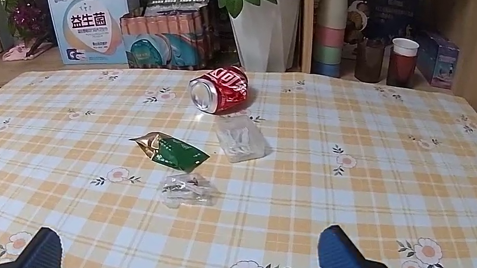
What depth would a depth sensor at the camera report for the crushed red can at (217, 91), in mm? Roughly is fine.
515 millimeters
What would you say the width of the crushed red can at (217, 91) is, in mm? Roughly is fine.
104 millimeters
